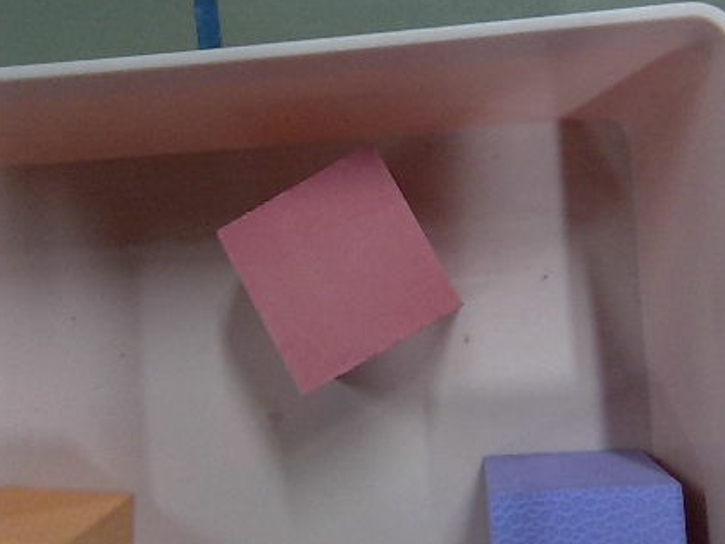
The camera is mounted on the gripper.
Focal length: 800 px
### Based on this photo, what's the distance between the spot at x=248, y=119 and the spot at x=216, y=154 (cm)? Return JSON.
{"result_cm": 4.7}

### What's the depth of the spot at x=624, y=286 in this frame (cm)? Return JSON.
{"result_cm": 31.1}

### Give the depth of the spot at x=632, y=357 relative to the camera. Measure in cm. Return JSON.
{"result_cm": 31.1}

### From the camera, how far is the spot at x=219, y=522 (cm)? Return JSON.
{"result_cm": 32.9}

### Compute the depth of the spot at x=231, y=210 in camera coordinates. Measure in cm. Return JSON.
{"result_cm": 33.0}

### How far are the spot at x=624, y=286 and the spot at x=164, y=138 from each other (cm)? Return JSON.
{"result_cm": 18.9}

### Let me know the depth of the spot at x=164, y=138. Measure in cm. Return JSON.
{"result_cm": 31.0}

